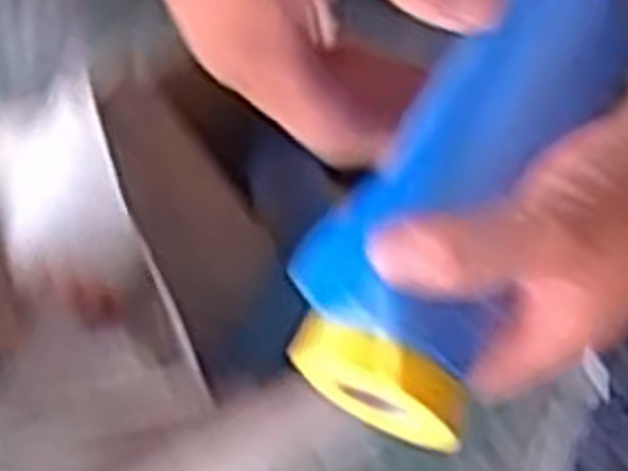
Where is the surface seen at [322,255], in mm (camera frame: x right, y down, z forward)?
(3, 7, 464)

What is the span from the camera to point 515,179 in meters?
0.471

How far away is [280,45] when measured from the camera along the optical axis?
1.585 feet

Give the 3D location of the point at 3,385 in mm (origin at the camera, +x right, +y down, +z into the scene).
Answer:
(-233, 113, 1094)

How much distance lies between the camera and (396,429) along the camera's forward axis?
0.485 metres

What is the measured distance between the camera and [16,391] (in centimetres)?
108.5

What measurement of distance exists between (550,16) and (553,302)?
0.336ft

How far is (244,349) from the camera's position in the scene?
3.939ft

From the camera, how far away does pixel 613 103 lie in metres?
0.498

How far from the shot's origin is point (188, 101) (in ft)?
4.014

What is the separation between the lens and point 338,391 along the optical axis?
1.589 feet

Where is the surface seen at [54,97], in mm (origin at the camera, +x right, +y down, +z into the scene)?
(-193, -103, 1099)

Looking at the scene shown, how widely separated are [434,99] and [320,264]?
7.8 cm

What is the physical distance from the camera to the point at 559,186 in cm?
44.7

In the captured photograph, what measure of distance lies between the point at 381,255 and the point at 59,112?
679 mm

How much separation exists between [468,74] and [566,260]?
85 mm

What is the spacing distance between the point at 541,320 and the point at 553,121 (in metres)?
0.070
